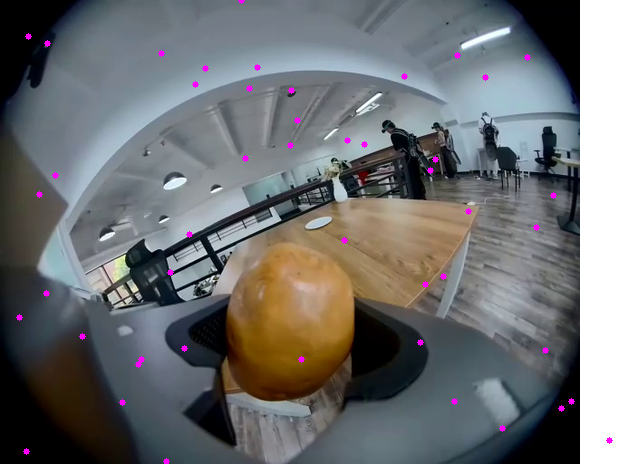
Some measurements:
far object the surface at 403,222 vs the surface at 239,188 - The surface at 239,188
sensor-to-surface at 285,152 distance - 6.63 m
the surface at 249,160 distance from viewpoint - 6.36 m
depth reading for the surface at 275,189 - 7.12 m
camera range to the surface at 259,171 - 6.60 m
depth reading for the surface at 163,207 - 5.37 m
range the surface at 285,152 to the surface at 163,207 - 6.85 m
